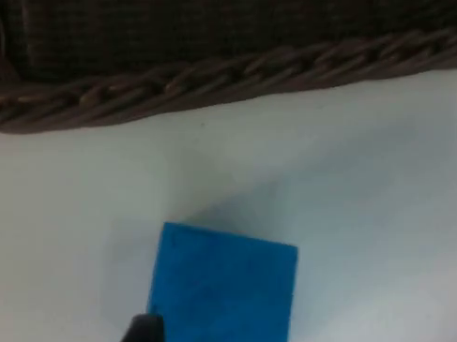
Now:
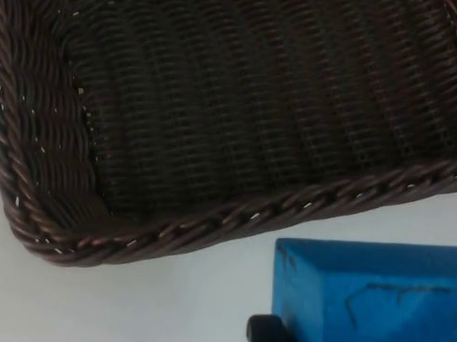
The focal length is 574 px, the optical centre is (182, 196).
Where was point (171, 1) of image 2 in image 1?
out of view
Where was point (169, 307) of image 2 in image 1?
[96, 208]
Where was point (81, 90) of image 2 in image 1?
out of view
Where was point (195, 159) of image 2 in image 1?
[137, 25]
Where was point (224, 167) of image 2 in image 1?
[173, 37]
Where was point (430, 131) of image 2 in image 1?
[422, 11]
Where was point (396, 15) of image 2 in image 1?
out of view
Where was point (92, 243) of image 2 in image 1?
out of view
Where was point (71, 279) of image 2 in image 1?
out of view
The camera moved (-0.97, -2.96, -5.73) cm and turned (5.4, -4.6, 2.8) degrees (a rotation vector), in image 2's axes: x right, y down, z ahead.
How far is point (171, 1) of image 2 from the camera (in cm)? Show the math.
Match in image 1: out of view, so can't triangulate
Depth by eye ≈ 34.3 cm
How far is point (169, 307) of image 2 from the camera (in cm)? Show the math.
Match in image 1: (96, 208)
Lens distortion: small
Without the rotation = (96, 208) rotated by (-5.4, 4.6, -2.8) degrees = (144, 265)
Parallax in y = 265 − 307 = -42 px
Pixels from centre = 265 − 196 = 69 px
Depth = (focal length × move down − pixels from centre × move ahead) ÷ parallax = (574 × (-2.96) − 69 × (-5.73)) ÷ (-42) = (-1699.04 − (-395.37)) ÷ (-42) = -1303.67 ÷ (-42) = 31.0 cm
